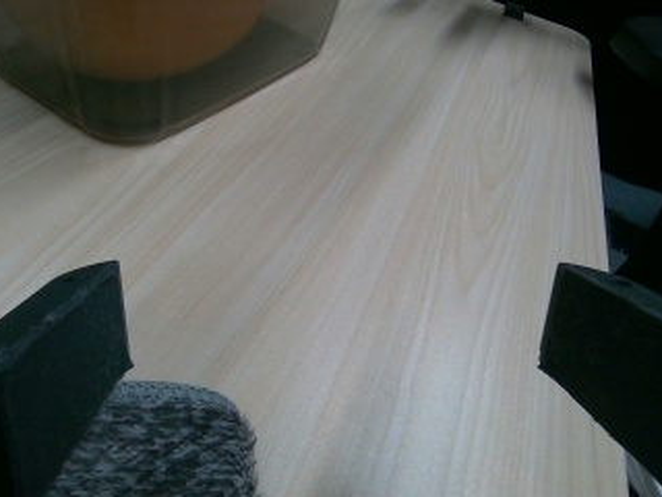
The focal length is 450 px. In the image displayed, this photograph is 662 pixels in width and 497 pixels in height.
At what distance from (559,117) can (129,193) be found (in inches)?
12.24

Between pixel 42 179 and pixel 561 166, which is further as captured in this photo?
pixel 561 166

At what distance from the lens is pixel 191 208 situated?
0.650 feet

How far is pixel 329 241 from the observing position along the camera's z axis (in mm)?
206

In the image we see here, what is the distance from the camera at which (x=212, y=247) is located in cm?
18.6

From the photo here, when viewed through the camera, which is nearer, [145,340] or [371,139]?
[145,340]

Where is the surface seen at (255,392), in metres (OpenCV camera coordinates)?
(-0.026, 0.049, 0.150)

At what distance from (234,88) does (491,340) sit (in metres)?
0.189

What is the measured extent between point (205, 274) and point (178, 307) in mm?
19

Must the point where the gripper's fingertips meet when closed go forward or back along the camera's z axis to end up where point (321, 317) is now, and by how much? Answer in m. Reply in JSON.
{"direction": "forward", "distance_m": 0.064}

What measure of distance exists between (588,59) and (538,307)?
0.350 meters

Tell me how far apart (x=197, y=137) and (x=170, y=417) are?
0.512ft

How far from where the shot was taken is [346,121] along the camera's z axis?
277mm

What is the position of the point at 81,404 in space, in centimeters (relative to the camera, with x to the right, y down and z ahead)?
(-4.2, 2.6, 7.1)

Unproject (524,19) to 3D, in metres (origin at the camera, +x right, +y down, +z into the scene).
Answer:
(0.201, -0.240, 0.486)

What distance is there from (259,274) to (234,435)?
73 mm

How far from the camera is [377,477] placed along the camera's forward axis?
14.3 cm

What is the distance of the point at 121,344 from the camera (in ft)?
0.281

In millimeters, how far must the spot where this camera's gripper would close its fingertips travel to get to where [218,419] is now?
53

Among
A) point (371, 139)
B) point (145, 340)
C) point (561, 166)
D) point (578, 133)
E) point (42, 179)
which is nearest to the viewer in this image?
point (145, 340)

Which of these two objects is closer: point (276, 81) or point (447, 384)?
point (447, 384)

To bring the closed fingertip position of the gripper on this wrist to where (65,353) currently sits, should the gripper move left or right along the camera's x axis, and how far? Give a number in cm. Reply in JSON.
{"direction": "left", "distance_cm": 4.1}

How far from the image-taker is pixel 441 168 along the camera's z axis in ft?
0.872

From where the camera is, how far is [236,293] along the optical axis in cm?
17.5

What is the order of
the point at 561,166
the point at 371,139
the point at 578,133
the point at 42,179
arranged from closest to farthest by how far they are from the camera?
the point at 42,179 → the point at 371,139 → the point at 561,166 → the point at 578,133

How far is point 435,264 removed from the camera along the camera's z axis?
0.699 ft

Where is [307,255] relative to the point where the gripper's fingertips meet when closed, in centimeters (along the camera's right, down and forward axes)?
(-1.1, -0.4, 8.3)
